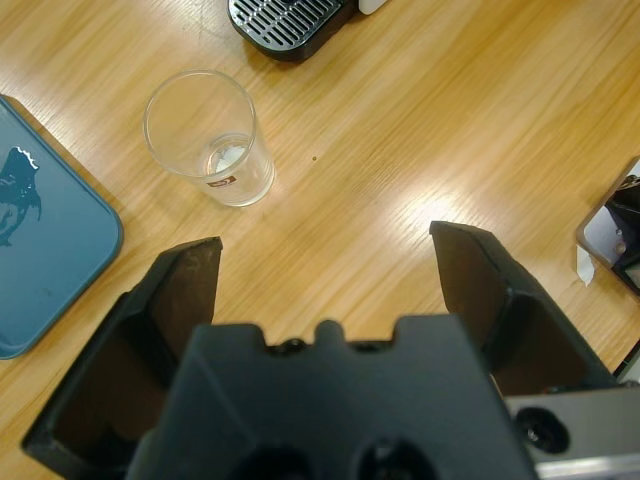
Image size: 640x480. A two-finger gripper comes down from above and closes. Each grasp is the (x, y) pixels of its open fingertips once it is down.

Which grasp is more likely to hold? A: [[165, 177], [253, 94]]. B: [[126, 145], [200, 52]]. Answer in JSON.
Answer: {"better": "A", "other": "slips"}

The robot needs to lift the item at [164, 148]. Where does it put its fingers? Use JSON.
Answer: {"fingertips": [[163, 177], [260, 99]]}

